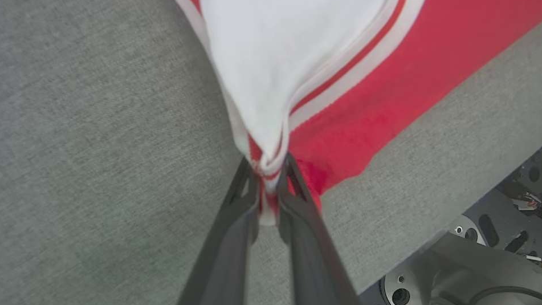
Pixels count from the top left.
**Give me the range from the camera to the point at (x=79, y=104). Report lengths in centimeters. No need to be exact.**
Approximately 11 cm.

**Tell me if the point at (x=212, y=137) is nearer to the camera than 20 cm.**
Yes.

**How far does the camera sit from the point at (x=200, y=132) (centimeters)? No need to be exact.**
Approximately 12 cm.

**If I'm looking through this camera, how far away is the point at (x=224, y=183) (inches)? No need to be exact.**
Approximately 5 in.

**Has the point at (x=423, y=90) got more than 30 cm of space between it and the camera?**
No.

